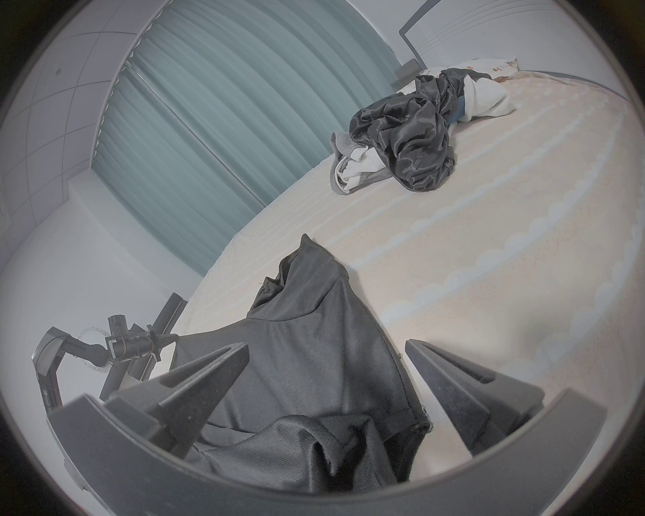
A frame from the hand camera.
1. What's the distance to the point at x=412, y=114 from the camera position in metres? Number only.
0.197
2. Give the depth of the point at x=350, y=392 relative to the camera. In metres, please. Number only.
0.103
3. The point at x=226, y=330 to the point at x=470, y=247, how far in metres? Number only.
0.375
4. Determine whether the point at x=186, y=121 or the point at x=470, y=247 is closer to the camera.
point at x=470, y=247
5. Hey, which is nearer the camera, the point at x=300, y=149 or the point at x=226, y=330?
point at x=226, y=330
